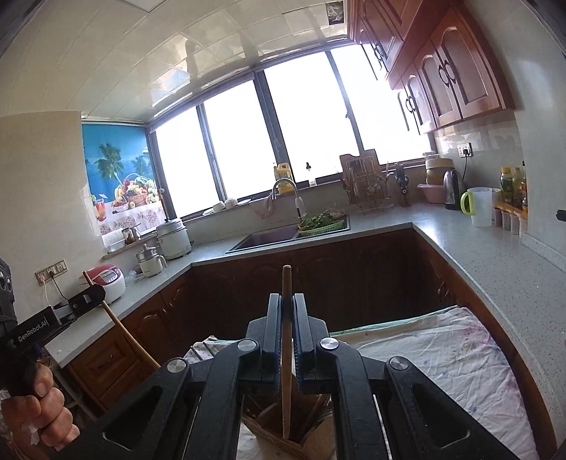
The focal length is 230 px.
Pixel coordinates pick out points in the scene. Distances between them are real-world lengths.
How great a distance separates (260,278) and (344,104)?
1525mm

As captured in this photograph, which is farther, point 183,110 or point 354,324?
point 183,110

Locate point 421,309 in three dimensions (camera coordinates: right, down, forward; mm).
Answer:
(759, 427, 1024)

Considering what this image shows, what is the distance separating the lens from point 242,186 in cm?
207.0

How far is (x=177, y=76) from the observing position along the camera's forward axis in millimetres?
1492

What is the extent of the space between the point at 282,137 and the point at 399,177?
3.355 ft

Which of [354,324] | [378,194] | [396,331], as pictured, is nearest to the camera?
[396,331]

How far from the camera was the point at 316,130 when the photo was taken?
1773mm

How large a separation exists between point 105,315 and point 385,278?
1562 millimetres

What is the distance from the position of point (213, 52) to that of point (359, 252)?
179.3cm

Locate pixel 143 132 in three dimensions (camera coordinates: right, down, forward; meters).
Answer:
(-1.516, -1.084, 1.997)

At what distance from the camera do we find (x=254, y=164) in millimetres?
1989

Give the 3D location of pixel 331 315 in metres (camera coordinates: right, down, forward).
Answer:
(0.300, 0.528, 1.332)

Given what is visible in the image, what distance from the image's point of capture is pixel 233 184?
2088 millimetres

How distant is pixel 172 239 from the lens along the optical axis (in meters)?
1.717

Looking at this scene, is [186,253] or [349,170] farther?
[186,253]

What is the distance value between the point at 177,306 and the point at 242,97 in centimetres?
183.2

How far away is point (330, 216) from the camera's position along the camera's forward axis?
140.9 cm

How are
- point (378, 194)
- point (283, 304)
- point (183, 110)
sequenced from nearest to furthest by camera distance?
point (283, 304) < point (378, 194) < point (183, 110)

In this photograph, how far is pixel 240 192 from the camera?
2.090m

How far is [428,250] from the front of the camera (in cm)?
85.0

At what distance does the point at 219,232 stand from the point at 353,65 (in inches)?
75.83

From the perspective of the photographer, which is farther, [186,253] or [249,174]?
[249,174]
